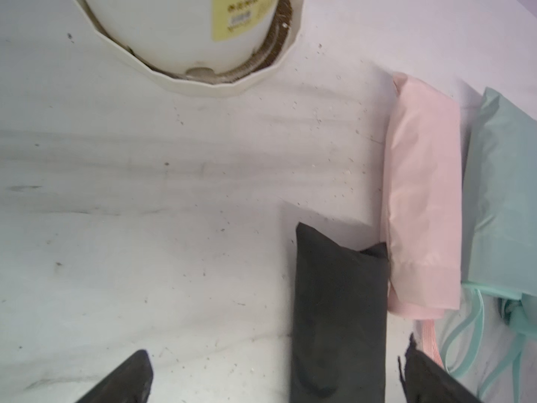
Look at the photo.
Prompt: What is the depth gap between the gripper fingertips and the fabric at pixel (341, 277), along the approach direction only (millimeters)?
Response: About 76 mm

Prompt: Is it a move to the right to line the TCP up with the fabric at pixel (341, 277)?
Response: Yes

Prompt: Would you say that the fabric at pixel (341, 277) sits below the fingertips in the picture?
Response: No

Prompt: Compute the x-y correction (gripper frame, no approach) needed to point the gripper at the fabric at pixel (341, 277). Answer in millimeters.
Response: Right: 41 mm, then down: 22 mm

